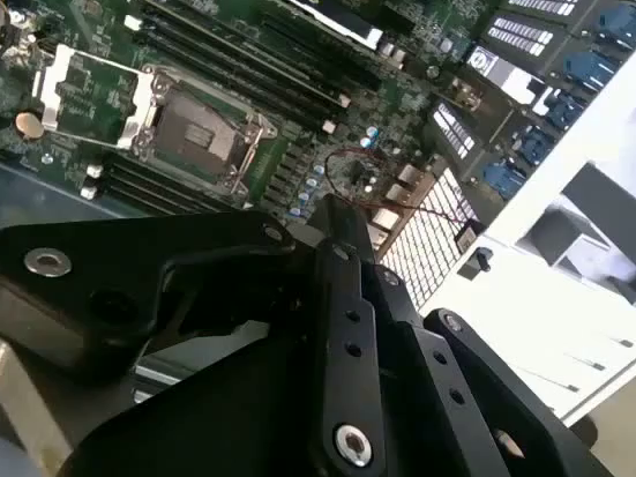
[request] Which is nearer to us in this shot, the point at (494, 84) or the point at (267, 248)?
[reply] The point at (267, 248)
[request] Does the point at (432, 213) appear deeper in the image than the point at (30, 135)?
[reply] No
[request] distance from camera to the point at (554, 97)?
[reply] 0.216m
[request] The point at (618, 231) — depth?
[reply] 0.305m
